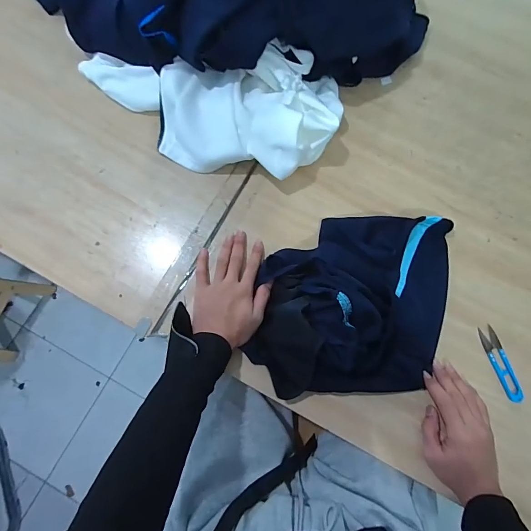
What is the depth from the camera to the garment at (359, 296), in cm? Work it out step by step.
Opposite edges: (255, 285), (447, 285)
True size across the view ≈ 29.7 cm
Size in the image = 447 - 255 = 192 px
Focal length ≈ 340 px
Distance from the camera = focal length * true size / size in the image = 340 * 29.7 / 192 = 52.6 cm
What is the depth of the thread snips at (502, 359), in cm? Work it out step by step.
Opposite edges: (487, 325), (521, 402)
True size across the view ≈ 13.4 cm
Size in the image = sqrt((521 - 487)^2 + (402 - 325)^2) = 84 px
Distance from the camera = focal length * true size / size in the image = 340 * 13.4 / 84 = 54.2 cm
